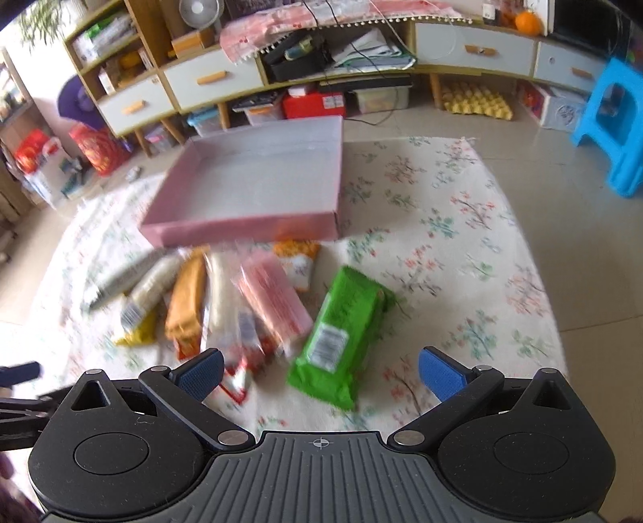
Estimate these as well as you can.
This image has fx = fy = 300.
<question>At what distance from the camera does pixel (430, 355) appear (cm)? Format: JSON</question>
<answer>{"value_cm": 11.7}</answer>
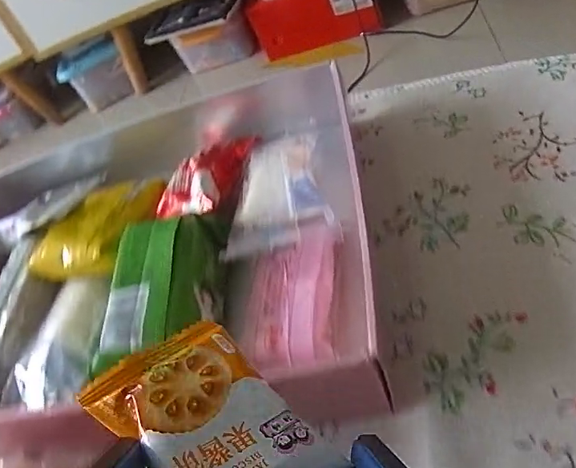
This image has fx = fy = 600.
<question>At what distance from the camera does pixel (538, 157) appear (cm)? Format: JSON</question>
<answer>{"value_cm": 28.6}</answer>
